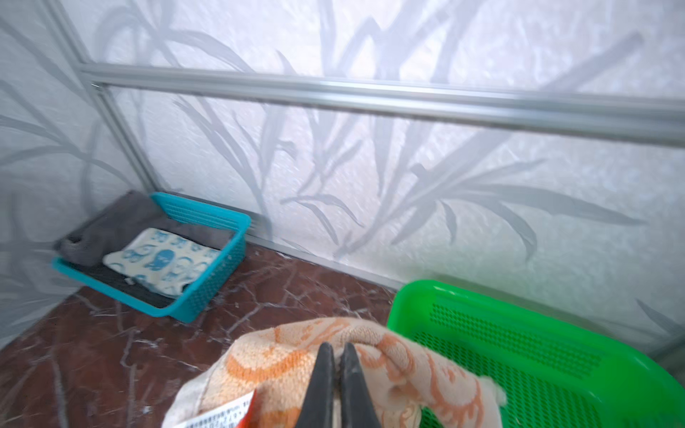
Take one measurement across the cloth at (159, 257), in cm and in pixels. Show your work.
Real size: about 14.6 cm
Endpoints: (149, 288), (169, 232)
Size in pixels = sqrt((169 - 149)^2 + (288 - 232)^2) = 59 px
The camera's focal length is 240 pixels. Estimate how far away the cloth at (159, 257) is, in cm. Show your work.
Depth = focal length * real size / size in pixels = 240 * 14.6 / 59 = 59.4 cm
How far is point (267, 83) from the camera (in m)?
0.403
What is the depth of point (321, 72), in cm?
38.0
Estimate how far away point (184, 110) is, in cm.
53.4
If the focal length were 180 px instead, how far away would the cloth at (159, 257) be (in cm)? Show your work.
Depth = focal length * real size / size in pixels = 180 * 14.6 / 59 = 44.5 cm
